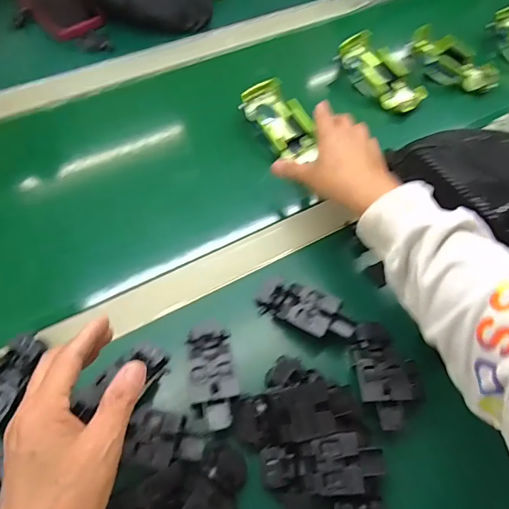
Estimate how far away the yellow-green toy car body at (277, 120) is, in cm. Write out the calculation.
Edges: (251, 86), (314, 160)
Physical size ≈ 12.3 cm
Size in the image = √((314 − 251)² + (160 − 86)²) = 97 px
Focal length ≈ 420 px
Distance = focal length × physical size / size in the image = 420 × 12.3 / 97 = 53.3 cm
